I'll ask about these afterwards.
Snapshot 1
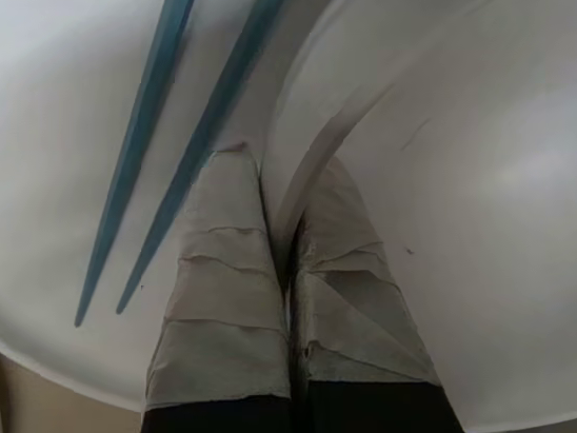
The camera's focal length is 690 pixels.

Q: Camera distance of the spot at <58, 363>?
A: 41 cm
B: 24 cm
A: B: 24 cm
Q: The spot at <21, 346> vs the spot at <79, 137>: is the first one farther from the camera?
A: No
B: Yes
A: B: Yes
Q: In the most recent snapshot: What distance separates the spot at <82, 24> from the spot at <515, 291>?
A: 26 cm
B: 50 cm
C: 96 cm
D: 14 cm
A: D: 14 cm
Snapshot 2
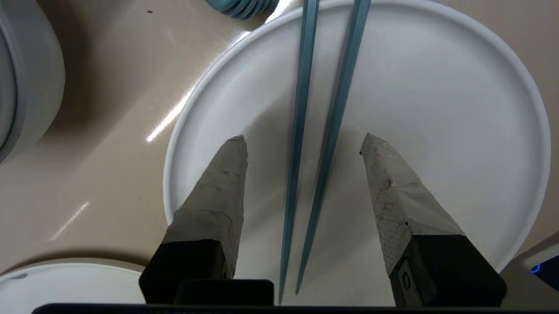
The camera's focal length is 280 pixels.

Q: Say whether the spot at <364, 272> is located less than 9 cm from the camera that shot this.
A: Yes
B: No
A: B: No
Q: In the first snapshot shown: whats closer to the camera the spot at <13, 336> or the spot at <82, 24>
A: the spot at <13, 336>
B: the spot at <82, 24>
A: B: the spot at <82, 24>
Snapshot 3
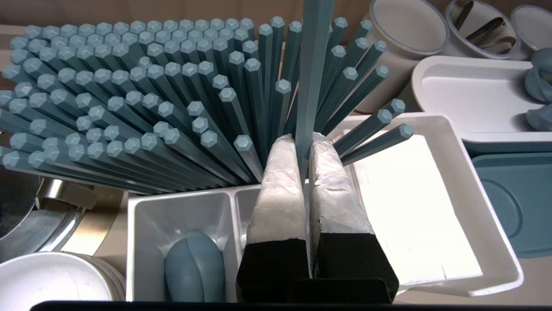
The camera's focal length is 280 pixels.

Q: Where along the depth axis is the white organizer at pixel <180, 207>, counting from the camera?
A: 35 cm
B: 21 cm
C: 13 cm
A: B: 21 cm
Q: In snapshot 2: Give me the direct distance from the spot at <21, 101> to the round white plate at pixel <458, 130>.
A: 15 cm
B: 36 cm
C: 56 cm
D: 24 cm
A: D: 24 cm
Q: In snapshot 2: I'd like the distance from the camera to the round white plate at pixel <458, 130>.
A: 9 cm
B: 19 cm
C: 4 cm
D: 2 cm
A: B: 19 cm
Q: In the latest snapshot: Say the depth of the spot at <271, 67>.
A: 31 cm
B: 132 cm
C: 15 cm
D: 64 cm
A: C: 15 cm
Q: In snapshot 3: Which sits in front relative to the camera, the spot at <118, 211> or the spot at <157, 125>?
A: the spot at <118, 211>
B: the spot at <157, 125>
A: B: the spot at <157, 125>
